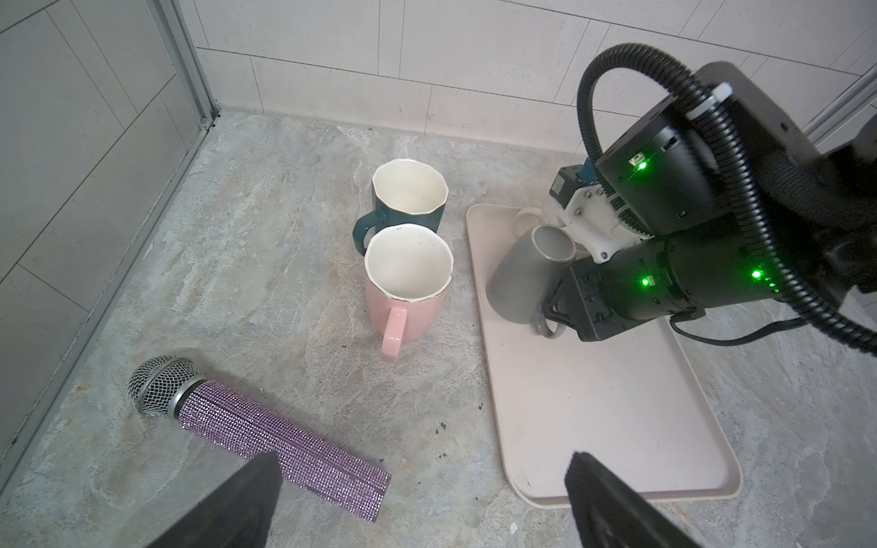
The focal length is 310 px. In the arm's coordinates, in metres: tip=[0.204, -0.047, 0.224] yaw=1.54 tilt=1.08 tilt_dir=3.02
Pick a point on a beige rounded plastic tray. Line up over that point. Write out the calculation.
Beige rounded plastic tray: at (610, 398)
Spot straight below the gripper: (382, 503)
Error right in the image ≈ 0.261 m
Error up in the image ≈ 0.094 m
Image right, in the arm's axes = (cos(yaw), sin(yaw)) = (cos(1.54), sin(1.54)) = (0.031, 1.000)
Image up, in the arm's axes = (-sin(yaw), cos(yaw)) = (-1.000, 0.031)
Move = error right · image right + error up · image up = 0.261 · (0.031, 1.000) + 0.094 · (-1.000, 0.031) = (-0.086, 0.264) m
New position = tip + move = (0.204, -0.047) + (-0.086, 0.264) = (0.118, 0.217) m
Length of the move = √((-0.086)² + 0.264²) = 0.278 m
Lined up to begin with (within 0.02 m)? 0.278 ≥ 0.02, so no
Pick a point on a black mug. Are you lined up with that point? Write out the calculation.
Black mug: at (409, 189)
Spot straight below the gripper: (382, 503)
Error right in the image ≈ 0.009 m
Error up in the image ≈ 0.290 m
Image right, in the arm's axes = (cos(yaw), sin(yaw)) = (cos(1.54), sin(1.54)) = (0.031, 1.000)
Image up, in the arm's axes = (-sin(yaw), cos(yaw)) = (-1.000, 0.031)
Move = error right · image right + error up · image up = 0.009 · (0.031, 1.000) + 0.290 · (-1.000, 0.031) = (-0.290, 0.018) m
New position = tip + move = (0.204, -0.047) + (-0.290, 0.018) = (-0.086, -0.029) m
Length of the move = √((-0.290)² + 0.018²) = 0.291 m
Lined up (within 0.02 m)? 0.291 ≥ 0.02, so no
